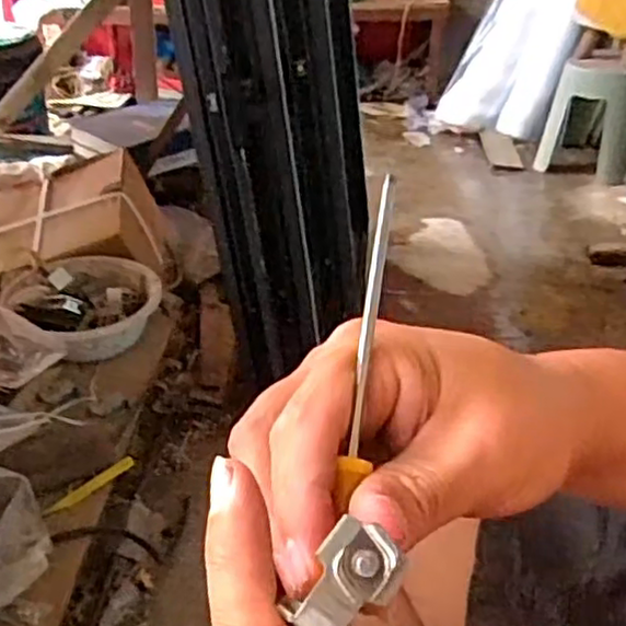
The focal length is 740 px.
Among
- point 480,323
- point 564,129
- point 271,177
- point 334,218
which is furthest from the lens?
point 564,129

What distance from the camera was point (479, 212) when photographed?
2227 millimetres

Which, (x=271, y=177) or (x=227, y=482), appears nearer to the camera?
(x=227, y=482)

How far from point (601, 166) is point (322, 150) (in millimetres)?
1398

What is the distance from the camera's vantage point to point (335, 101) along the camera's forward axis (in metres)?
1.313

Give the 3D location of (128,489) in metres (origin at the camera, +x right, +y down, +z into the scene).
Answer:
(-0.298, 0.286, 1.159)

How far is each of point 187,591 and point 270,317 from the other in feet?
1.498

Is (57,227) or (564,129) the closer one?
(57,227)

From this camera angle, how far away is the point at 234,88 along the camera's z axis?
103.1 cm

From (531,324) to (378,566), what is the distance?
5.430 ft

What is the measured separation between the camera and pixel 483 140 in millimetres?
2771

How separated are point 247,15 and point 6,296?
1.784 feet

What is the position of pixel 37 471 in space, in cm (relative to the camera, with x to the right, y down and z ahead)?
(-33.3, 19.1, 85.9)

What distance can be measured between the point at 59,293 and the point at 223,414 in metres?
0.389

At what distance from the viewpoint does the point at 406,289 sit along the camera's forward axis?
1.777m

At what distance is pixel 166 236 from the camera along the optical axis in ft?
5.192

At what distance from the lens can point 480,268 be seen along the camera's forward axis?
1878 millimetres

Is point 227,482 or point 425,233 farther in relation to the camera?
point 425,233

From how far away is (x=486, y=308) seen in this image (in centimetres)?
176.8

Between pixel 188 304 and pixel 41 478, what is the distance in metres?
0.763

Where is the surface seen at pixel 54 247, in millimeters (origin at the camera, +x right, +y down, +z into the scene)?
(-476, -119, 1344)

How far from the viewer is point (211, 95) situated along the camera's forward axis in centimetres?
101.9

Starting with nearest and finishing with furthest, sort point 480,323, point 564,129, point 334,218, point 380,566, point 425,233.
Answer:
1. point 380,566
2. point 334,218
3. point 480,323
4. point 425,233
5. point 564,129
